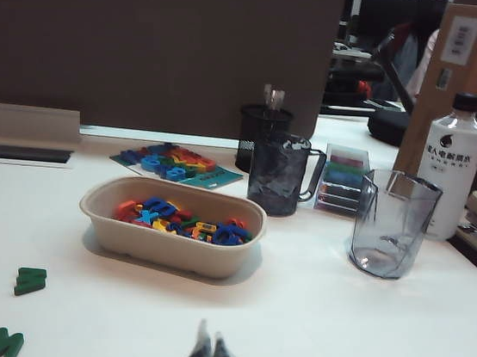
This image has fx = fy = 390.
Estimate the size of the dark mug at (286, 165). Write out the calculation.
Actual size ≈ 11.7 cm
Opposite edges: (272, 215), (295, 135)
Size in pixels = sqrt((295 - 272)^2 + (215 - 135)^2) = 83 px
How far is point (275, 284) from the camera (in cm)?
39.6
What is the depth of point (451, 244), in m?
0.531
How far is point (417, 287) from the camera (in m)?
0.427
